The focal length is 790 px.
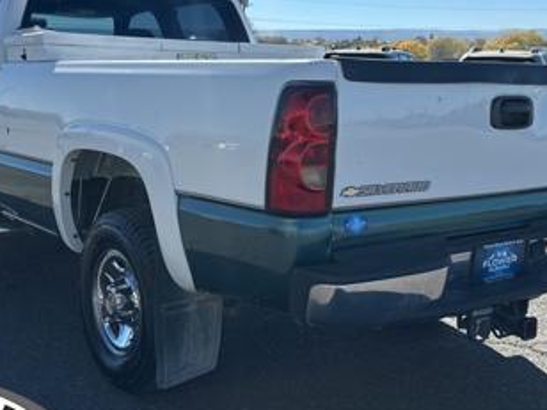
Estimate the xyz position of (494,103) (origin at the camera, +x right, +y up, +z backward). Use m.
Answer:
(0.63, 0.29, -2.26)

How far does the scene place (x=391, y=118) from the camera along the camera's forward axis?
2.10 metres

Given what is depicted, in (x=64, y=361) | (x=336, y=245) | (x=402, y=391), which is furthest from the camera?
(x=64, y=361)

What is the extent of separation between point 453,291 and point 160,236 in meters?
0.91

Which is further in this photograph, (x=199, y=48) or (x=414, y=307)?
(x=199, y=48)

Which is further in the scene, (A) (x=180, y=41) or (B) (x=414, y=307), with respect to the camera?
(A) (x=180, y=41)

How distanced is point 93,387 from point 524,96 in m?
1.76

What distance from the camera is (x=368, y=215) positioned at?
2.13 metres

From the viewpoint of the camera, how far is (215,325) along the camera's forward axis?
2.79 m

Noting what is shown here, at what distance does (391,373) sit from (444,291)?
2.15 feet

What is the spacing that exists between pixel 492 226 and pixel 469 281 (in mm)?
190

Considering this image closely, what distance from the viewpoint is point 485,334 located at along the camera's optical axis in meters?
2.60

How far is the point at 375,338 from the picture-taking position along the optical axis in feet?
10.4

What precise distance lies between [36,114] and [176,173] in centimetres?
106

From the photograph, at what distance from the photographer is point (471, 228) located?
2365 mm

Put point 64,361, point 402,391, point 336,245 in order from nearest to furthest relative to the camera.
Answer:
point 336,245 < point 402,391 < point 64,361

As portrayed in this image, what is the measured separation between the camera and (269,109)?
2.04m

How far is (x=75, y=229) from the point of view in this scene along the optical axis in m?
3.13

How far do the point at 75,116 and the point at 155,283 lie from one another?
69cm

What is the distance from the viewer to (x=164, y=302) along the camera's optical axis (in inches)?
105

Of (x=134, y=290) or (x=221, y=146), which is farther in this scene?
(x=134, y=290)

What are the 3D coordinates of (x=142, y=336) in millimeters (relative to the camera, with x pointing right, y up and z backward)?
(-453, -455, -2743)

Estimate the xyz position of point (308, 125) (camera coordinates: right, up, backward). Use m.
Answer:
(0.09, 0.21, -2.02)
